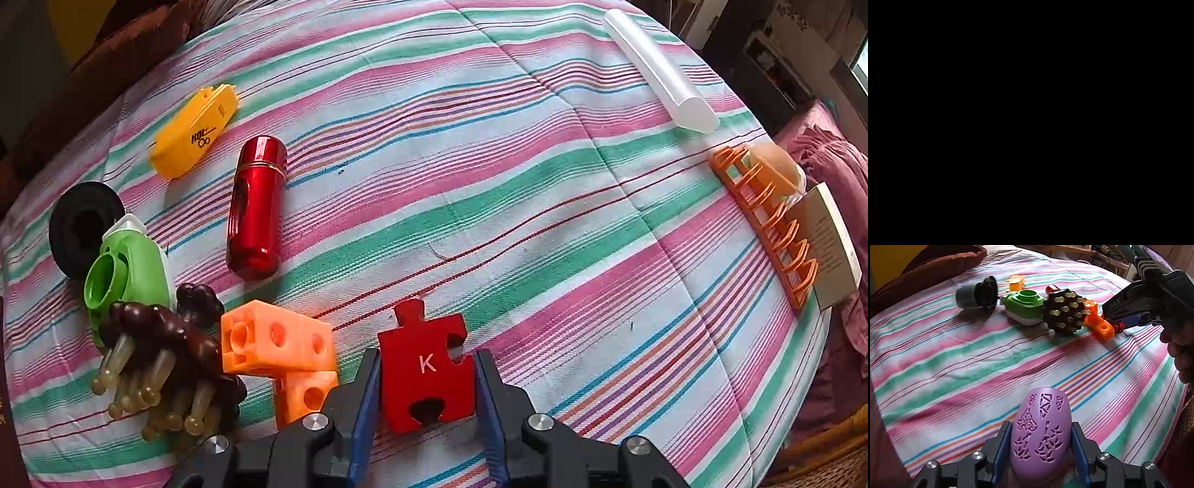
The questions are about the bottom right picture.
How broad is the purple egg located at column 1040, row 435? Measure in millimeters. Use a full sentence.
Width-wise, the purple egg located at column 1040, row 435 comes in at 40 millimeters.
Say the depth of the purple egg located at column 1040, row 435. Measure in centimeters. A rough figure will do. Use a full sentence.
The distance between the lens and the purple egg located at column 1040, row 435 is 10 centimeters.
